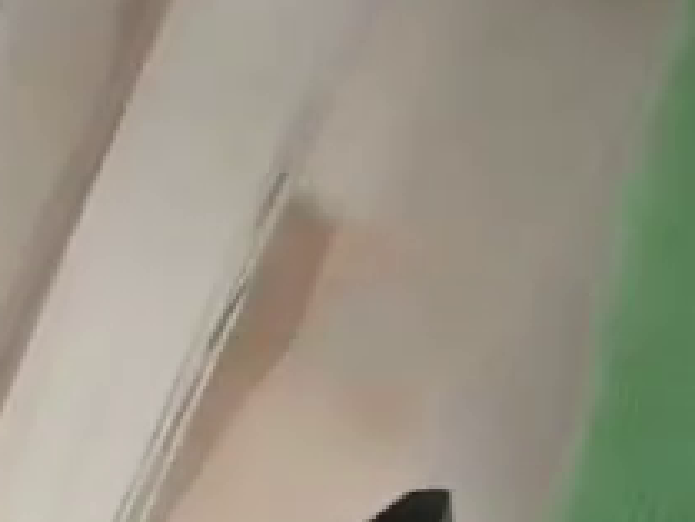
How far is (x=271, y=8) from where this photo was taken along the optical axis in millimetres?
207

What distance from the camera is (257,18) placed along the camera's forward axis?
0.21 metres

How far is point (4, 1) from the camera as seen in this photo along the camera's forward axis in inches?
9.70

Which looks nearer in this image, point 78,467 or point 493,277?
point 493,277

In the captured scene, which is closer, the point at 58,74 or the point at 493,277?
the point at 493,277

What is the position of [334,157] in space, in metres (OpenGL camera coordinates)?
(-0.002, 0.018, -0.195)

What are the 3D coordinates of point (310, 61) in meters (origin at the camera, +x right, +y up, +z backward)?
(-0.006, 0.035, -0.200)

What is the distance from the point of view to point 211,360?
20.4 centimetres

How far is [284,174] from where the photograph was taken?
0.657 ft

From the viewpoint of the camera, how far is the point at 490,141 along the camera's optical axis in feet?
0.58

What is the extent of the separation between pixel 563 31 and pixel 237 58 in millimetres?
65

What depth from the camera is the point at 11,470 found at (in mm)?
229

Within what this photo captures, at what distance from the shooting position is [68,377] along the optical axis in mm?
224

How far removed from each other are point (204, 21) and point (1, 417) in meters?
0.09

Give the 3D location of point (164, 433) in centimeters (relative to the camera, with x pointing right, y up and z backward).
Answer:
(-3.3, -3.3, -20.8)

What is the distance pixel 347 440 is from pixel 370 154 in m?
0.05

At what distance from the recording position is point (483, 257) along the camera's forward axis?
176 millimetres

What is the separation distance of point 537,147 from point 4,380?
4.87 inches

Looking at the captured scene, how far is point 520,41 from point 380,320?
52mm

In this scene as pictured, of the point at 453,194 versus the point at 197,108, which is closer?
the point at 453,194

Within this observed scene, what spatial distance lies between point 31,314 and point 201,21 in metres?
0.07
